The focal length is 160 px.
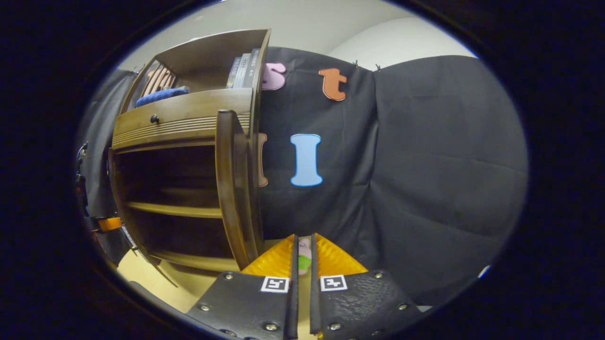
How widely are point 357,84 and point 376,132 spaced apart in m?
0.434

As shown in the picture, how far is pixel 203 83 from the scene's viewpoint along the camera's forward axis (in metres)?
0.564

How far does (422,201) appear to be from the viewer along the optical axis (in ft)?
2.030

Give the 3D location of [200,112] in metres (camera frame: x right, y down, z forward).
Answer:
(-0.267, -0.181, 0.299)

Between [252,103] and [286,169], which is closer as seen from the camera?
[252,103]

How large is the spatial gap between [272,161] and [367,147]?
2.117 feet

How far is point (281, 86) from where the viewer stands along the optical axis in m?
0.736

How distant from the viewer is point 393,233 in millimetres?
777

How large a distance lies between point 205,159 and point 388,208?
3.667 feet

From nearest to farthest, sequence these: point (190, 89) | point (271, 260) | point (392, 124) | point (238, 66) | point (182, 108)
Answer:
1. point (271, 260)
2. point (182, 108)
3. point (238, 66)
4. point (190, 89)
5. point (392, 124)

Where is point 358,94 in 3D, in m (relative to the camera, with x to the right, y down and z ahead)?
(0.391, -0.645, 0.902)

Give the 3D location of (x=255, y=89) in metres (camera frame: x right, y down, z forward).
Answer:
(-0.138, -0.279, 0.367)

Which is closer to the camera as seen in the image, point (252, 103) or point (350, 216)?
point (252, 103)

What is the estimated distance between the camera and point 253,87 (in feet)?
1.210

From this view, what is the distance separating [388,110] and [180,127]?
1104 mm

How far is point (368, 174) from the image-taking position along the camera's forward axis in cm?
100.6

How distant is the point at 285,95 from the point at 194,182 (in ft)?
2.450

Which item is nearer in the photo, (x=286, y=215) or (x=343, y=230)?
(x=286, y=215)

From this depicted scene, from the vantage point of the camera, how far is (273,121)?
760 millimetres

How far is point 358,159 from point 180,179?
1107 mm

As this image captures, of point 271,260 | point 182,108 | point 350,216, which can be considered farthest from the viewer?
point 350,216

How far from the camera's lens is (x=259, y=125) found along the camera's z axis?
737 millimetres

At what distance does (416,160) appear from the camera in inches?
26.38
